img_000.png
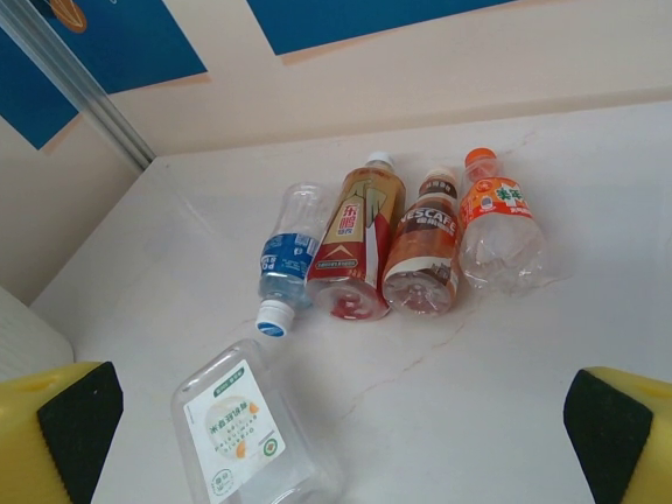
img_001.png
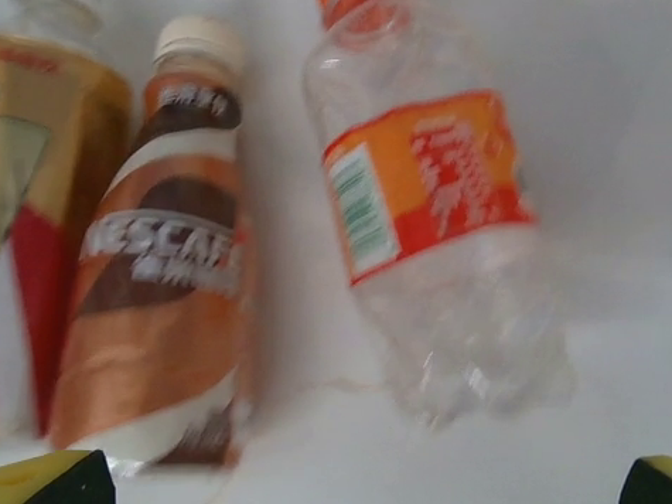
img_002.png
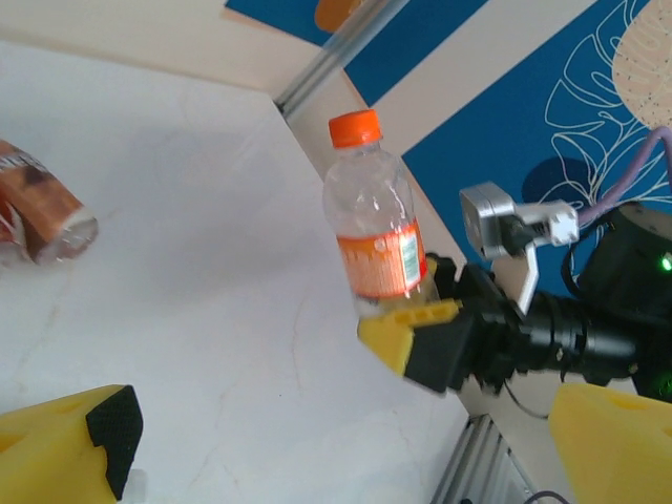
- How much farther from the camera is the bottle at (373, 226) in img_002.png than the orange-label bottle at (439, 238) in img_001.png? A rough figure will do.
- 4 inches
